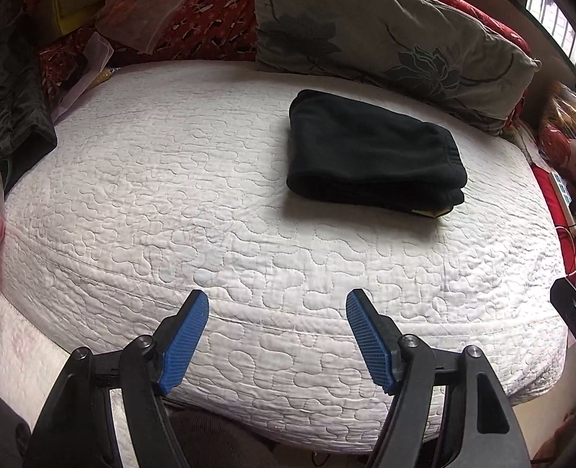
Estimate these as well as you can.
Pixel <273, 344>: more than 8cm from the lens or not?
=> Yep
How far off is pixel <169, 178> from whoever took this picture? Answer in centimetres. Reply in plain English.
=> The depth is 23.8cm.
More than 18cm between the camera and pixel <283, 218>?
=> Yep
